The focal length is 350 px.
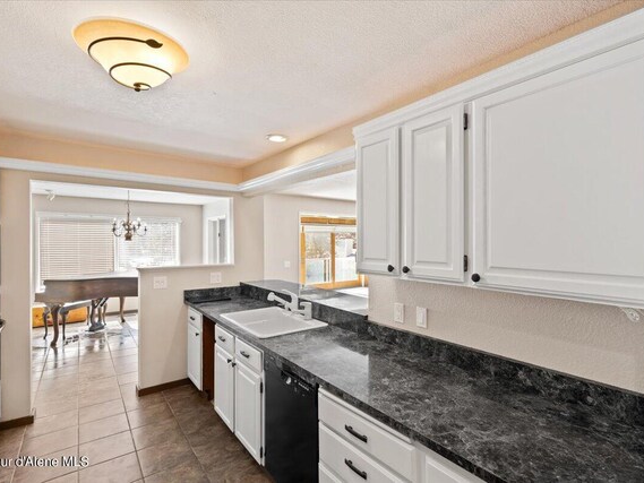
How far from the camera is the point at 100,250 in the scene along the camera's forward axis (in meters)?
6.78

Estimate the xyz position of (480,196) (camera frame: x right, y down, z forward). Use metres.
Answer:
(0.62, -0.18, 1.34)

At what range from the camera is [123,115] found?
2.42 m

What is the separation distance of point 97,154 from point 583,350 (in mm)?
3724

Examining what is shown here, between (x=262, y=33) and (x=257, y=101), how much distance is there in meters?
0.72

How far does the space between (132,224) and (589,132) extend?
687 centimetres

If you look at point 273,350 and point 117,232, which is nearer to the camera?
point 273,350

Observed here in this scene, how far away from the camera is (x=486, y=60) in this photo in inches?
64.9

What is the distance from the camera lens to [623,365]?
4.09ft

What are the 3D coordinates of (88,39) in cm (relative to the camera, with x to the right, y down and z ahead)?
(-96, -83, 147)

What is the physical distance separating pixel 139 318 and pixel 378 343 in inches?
96.2

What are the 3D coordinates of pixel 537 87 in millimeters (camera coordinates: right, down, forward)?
(747, -533, 1177)

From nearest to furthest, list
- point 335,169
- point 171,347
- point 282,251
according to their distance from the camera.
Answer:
1. point 335,169
2. point 171,347
3. point 282,251

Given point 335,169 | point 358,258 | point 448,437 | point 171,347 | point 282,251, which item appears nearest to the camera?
point 448,437

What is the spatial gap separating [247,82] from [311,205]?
4305mm

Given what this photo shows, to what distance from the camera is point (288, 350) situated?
203 cm

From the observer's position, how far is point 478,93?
1.35 metres

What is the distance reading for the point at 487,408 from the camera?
1.31 metres

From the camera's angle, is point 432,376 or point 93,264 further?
point 93,264

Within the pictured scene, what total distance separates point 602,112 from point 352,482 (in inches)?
64.1

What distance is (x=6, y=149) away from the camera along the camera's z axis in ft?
9.14

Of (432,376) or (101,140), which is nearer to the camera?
(432,376)

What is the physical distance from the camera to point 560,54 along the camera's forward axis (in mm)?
1116
